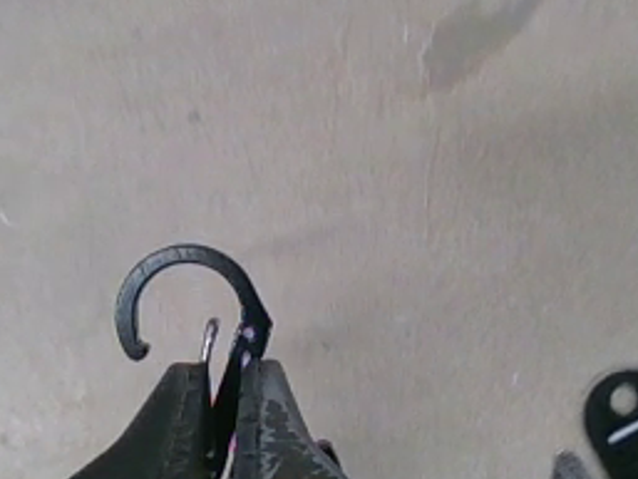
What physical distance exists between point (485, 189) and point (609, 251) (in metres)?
0.031

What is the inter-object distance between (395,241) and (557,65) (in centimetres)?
5.5

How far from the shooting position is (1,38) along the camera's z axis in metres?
0.211

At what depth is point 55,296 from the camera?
0.206 metres

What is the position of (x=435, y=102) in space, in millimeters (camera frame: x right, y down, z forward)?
(26, -30, 216)

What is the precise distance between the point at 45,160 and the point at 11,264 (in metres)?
0.024

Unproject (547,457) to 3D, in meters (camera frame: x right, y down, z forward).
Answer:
(0.049, 0.047, 0.211)

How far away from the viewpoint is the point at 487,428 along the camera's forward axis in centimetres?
21.0

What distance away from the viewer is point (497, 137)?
217 millimetres

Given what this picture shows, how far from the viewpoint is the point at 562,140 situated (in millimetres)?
218

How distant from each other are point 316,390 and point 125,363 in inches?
1.63

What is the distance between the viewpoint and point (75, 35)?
212 millimetres

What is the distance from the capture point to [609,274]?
0.707 ft

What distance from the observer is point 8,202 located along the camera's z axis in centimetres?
20.7

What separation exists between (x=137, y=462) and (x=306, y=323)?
4.36 inches

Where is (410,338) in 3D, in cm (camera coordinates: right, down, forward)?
(2.0, 2.1, 21.1)

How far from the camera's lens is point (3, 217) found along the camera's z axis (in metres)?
0.207

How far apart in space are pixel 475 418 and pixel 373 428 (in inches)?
0.87
